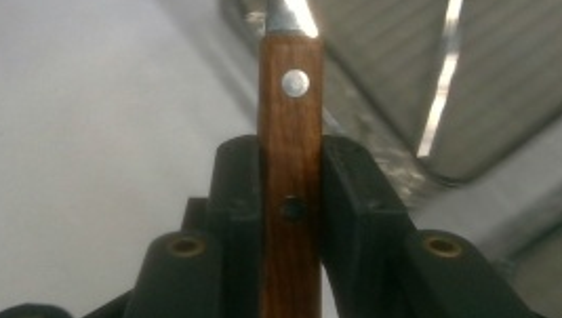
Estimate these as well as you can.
The camera sees the spot at (483, 171) at a depth of 22 centimeters.
Out of the spot at (445, 274) and the spot at (152, 93), the one further from the camera is the spot at (152, 93).
The spot at (19, 148) appears at a camera distance of 23 centimeters.
Taking depth into account, the spot at (438, 146) and the spot at (272, 314) are 16 centimeters apart.
Along the camera's viewing axis, the spot at (272, 314) is 9 centimeters out.
The spot at (438, 146) sits 23 centimeters from the camera.
